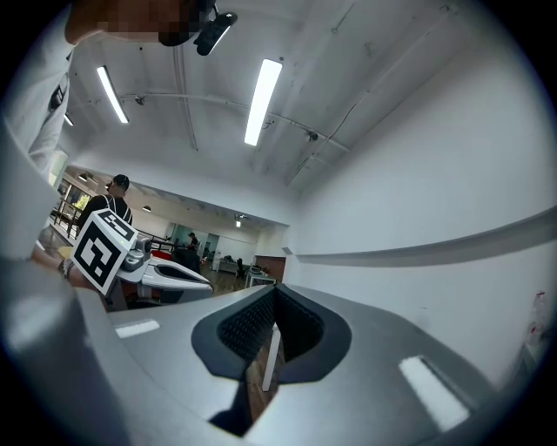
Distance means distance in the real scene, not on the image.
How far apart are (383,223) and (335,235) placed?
2.340 ft

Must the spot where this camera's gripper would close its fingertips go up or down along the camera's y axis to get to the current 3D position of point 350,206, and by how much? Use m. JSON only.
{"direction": "up", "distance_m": 0.228}

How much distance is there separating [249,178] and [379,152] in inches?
102.92

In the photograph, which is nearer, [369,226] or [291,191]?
[369,226]

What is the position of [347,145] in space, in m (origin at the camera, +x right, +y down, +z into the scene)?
(1.123, -1.183, 1.786)

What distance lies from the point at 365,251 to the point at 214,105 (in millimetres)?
3055

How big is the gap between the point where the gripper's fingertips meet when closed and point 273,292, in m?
0.010

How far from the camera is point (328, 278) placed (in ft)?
5.967

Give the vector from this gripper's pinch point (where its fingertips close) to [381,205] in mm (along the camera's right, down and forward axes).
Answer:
(1078, -207, 1031)

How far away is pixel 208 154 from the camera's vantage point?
284.2 cm

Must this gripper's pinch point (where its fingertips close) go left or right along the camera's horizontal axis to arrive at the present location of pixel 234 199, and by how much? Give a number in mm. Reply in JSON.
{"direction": "left", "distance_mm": 931}

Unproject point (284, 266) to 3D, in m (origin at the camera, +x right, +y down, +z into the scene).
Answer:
(0.199, 1.299, 3.598)

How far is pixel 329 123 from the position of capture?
5.547 ft

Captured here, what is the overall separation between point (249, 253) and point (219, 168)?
144.82 inches

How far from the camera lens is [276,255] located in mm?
4135

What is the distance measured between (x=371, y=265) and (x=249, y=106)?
8.256ft

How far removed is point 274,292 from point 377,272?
1.543 metres

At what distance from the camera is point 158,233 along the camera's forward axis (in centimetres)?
463.0

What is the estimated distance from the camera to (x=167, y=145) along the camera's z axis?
2.525m

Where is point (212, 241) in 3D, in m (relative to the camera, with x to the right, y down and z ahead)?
(-2.688, 0.901, 5.146)

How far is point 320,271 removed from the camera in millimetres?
2044

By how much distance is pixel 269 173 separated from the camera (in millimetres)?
3232

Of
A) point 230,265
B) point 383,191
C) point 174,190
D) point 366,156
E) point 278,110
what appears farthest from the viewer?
point 230,265

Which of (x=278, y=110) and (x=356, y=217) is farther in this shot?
(x=278, y=110)

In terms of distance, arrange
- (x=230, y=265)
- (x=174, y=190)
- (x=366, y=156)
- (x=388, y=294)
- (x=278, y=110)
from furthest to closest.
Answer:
(x=230, y=265), (x=174, y=190), (x=278, y=110), (x=366, y=156), (x=388, y=294)

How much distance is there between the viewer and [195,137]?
2.376m

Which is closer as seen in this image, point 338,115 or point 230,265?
point 338,115
